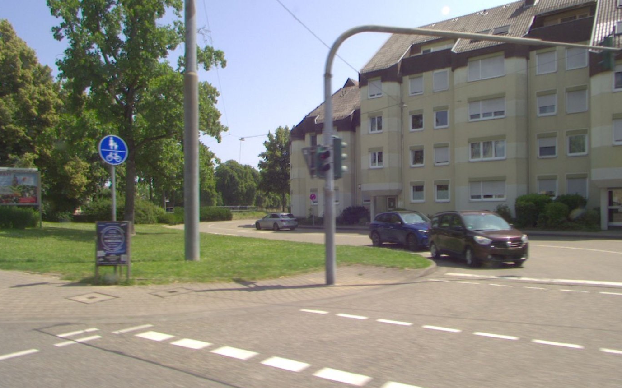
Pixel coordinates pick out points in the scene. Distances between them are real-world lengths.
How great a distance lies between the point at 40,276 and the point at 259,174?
200 feet

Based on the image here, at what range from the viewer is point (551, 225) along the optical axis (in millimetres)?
24800

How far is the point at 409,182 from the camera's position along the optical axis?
1377 inches

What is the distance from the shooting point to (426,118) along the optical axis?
34.2 meters

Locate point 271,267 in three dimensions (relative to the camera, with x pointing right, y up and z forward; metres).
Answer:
(-1.01, -1.84, 11.47)

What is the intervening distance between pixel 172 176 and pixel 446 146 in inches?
775

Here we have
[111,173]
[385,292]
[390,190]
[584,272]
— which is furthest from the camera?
[111,173]

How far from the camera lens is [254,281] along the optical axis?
32.6 feet

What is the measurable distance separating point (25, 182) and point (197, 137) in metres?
20.6

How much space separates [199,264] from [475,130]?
24496 mm

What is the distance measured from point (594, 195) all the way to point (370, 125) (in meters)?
16.7

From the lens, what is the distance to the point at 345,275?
10782 mm

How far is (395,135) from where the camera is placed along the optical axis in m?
34.8

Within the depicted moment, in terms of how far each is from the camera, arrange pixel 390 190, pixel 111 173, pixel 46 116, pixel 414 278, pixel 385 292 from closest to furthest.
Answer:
pixel 385 292 < pixel 414 278 < pixel 390 190 < pixel 46 116 < pixel 111 173

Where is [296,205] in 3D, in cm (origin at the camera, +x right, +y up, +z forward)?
(-139, -115, 4626)

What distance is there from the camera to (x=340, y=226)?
38.6 metres

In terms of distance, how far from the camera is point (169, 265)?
11405mm

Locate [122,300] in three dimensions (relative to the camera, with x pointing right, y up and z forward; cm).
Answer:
(-331, -182, 795)

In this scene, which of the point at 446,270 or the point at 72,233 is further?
the point at 72,233

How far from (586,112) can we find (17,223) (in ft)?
114

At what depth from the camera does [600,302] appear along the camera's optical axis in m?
7.49

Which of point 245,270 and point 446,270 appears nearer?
point 245,270

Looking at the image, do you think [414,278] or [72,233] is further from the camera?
[72,233]
